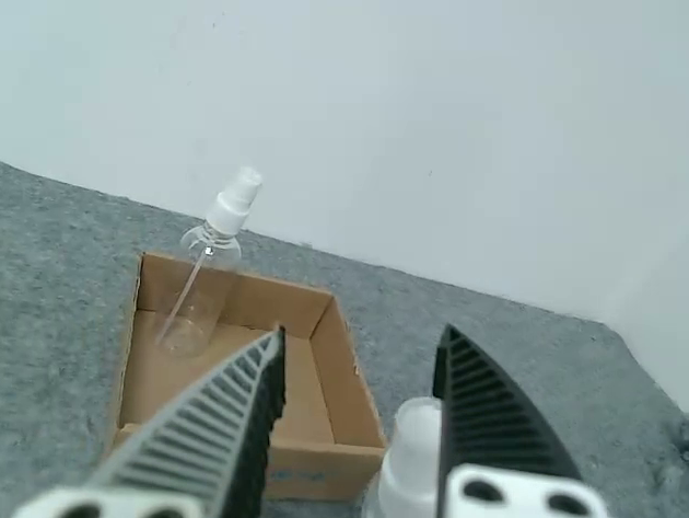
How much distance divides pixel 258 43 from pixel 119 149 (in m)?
0.161

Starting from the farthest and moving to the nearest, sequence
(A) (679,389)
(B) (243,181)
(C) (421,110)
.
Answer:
(A) (679,389) > (C) (421,110) > (B) (243,181)

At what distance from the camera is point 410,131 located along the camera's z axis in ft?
1.711

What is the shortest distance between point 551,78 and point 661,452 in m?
0.415

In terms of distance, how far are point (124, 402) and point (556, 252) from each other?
0.586m

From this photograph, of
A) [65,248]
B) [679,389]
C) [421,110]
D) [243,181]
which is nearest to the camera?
[243,181]

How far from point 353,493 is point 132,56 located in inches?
15.04

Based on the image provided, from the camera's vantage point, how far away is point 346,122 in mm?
499

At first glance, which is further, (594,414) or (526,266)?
(526,266)

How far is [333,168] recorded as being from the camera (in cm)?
52.6

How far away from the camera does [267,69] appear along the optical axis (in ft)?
1.482

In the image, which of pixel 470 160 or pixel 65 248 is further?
pixel 470 160

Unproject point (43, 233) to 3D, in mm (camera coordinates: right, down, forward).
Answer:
(-239, -20, 393)

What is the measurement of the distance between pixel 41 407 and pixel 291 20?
0.351 metres

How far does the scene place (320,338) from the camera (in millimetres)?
416

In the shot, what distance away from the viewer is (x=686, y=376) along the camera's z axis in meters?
0.664

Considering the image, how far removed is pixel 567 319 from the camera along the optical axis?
0.715 meters

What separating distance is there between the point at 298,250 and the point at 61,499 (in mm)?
470

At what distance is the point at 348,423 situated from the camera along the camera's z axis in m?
0.344

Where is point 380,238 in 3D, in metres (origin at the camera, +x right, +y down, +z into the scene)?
(0.043, -0.025, 0.594)

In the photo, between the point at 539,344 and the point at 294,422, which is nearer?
the point at 294,422

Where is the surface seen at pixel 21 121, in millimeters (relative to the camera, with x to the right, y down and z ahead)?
(-277, -118, 424)

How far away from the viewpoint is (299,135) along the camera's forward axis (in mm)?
497
